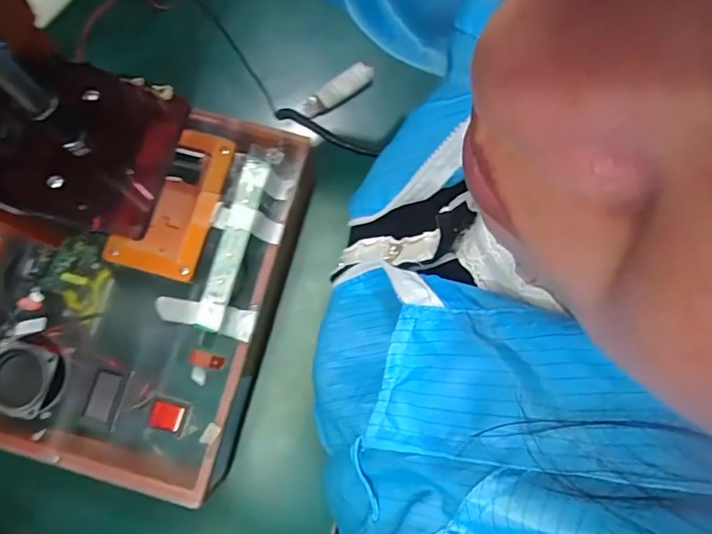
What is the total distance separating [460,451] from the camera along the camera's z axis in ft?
0.640

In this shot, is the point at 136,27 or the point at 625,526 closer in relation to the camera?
the point at 625,526

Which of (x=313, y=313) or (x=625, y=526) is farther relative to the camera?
(x=313, y=313)

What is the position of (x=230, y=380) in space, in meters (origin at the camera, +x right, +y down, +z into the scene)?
(-0.101, 0.090, 0.385)

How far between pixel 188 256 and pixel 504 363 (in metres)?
0.277

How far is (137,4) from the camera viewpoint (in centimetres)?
50.9

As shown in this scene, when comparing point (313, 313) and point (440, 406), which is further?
point (313, 313)

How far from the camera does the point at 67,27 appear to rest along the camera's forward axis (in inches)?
20.80

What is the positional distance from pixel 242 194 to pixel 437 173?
167 mm

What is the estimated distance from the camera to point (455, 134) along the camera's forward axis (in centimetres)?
25.8

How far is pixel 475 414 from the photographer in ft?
0.642

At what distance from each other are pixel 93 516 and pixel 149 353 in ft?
0.755

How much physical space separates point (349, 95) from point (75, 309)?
0.348 metres

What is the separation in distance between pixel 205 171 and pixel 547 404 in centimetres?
32.0

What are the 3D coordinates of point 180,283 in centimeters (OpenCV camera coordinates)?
(-14.4, 1.4, 39.1)

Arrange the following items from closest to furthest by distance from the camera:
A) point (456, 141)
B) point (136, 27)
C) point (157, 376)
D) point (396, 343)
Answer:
point (396, 343), point (456, 141), point (157, 376), point (136, 27)

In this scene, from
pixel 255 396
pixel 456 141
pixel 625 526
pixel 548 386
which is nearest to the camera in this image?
pixel 625 526

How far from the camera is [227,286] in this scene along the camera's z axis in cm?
36.4

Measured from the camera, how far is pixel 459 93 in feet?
0.944

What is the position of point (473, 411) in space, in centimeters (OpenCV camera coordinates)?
(4.6, 5.7, 19.7)

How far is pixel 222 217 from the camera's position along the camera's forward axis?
40.4 centimetres

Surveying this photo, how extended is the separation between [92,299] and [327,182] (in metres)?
0.256

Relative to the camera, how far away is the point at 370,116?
1.750ft
